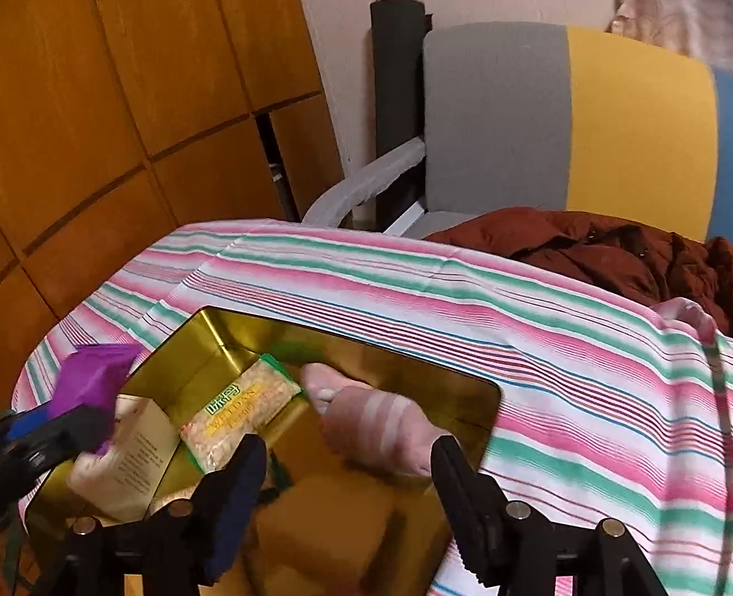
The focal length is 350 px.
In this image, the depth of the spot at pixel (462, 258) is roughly 37 centimeters.
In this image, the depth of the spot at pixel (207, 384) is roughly 29 centimeters.
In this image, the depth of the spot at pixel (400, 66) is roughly 85 centimeters.
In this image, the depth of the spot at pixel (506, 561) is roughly 6 centimeters.
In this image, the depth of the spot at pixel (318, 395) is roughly 23 centimeters.
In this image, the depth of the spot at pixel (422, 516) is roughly 17 centimeters.
